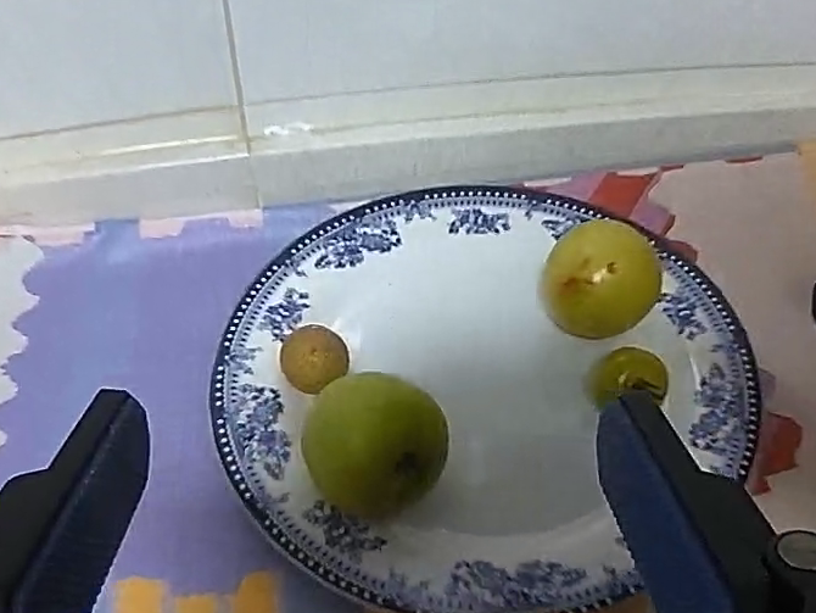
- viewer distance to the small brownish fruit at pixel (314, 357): 0.28 m
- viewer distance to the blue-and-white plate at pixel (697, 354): 0.28 m
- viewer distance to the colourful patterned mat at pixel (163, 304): 0.33 m
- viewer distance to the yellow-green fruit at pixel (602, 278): 0.28 m
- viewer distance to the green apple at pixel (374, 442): 0.23 m
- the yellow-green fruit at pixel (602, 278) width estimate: 0.05 m
